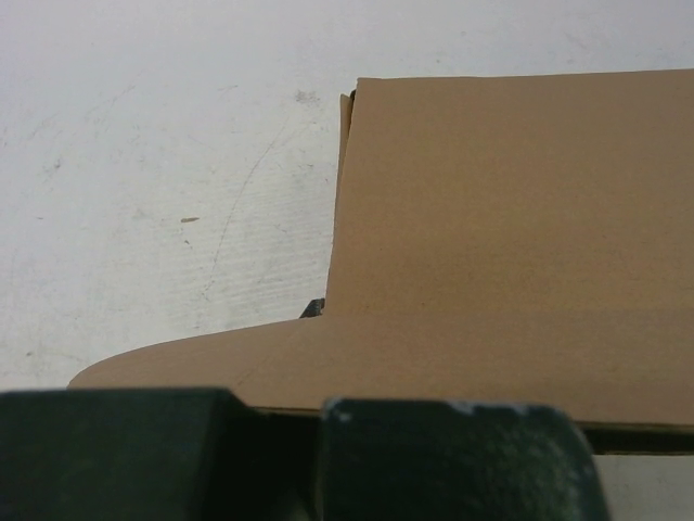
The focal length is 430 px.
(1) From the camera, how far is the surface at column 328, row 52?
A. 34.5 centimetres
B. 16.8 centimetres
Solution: A. 34.5 centimetres
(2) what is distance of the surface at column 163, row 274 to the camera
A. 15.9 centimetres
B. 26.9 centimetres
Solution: B. 26.9 centimetres
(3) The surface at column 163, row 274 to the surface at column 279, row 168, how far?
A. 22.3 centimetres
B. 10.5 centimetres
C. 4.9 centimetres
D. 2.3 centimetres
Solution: B. 10.5 centimetres
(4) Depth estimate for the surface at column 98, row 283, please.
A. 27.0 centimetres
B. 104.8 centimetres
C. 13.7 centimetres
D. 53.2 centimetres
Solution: A. 27.0 centimetres
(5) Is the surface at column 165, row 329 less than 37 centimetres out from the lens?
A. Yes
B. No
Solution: A. Yes
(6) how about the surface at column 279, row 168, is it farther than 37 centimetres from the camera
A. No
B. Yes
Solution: A. No
